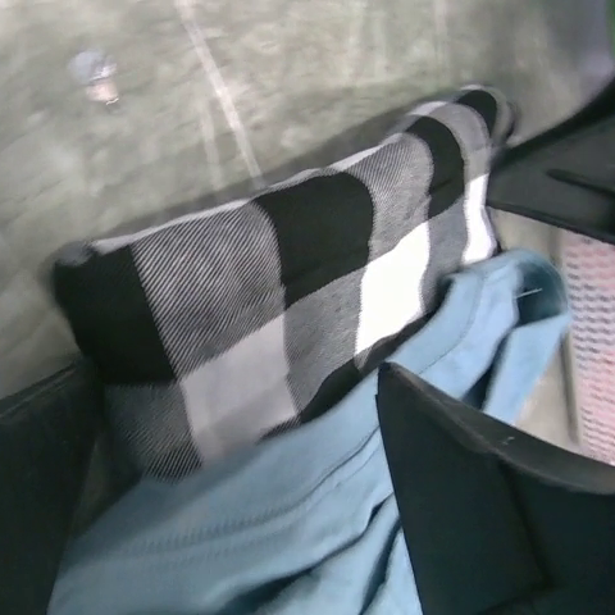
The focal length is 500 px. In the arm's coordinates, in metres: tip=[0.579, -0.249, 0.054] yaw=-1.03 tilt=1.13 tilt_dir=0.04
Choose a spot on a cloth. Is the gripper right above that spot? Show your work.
Cloth: at (227, 320)
Where the gripper would land: (238, 370)
Gap right in the image ≈ -0.011 m
Gap up in the image ≈ 0.014 m
Image right, in the arm's axes = (cos(yaw), sin(yaw)) = (cos(-1.03), sin(-1.03)) = (0.515, -0.857)
Image up, in the arm's axes = (-sin(yaw), cos(yaw)) = (0.857, 0.515)
Move = gap right · image right + gap up · image up = -0.011 · (0.515, -0.857) + 0.014 · (0.857, 0.515) = (0.006, 0.017) m
New position = tip + move = (0.579, -0.249) + (0.006, 0.017) = (0.585, -0.232) m
Distance to move = √(0.006² + 0.017²) = 0.018 m
Lined up (within 0.02 m)? 0.018 < 0.02, so yes
